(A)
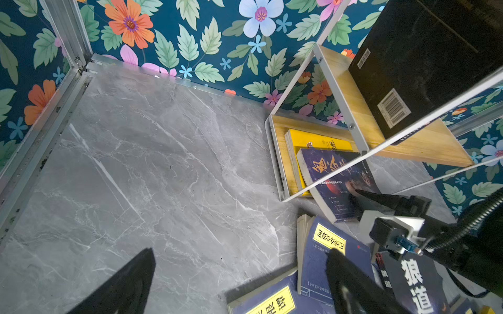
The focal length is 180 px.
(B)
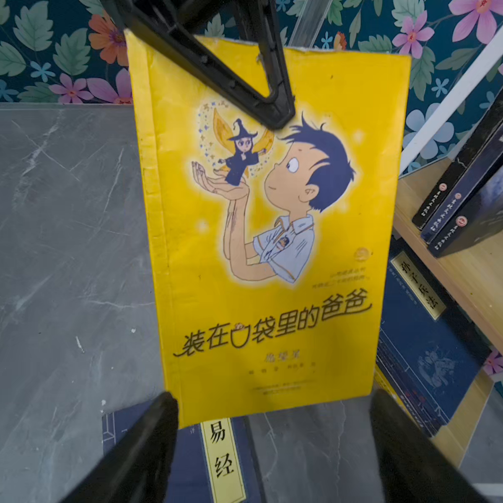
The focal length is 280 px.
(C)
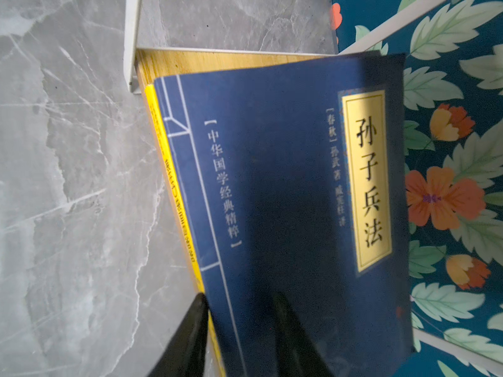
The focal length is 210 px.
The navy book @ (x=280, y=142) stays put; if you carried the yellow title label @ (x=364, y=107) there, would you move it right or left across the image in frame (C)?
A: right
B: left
B: left

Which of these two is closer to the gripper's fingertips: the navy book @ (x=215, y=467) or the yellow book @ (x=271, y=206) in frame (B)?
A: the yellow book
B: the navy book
A: the yellow book

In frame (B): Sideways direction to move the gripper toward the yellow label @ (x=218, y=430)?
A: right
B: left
B: left

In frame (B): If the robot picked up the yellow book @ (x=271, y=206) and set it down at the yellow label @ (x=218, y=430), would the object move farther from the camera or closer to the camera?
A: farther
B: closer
A: farther

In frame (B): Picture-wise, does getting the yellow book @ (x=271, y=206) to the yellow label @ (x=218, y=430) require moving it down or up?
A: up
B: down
B: down

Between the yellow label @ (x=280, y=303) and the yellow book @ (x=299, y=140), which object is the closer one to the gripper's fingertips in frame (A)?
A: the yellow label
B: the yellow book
A: the yellow label

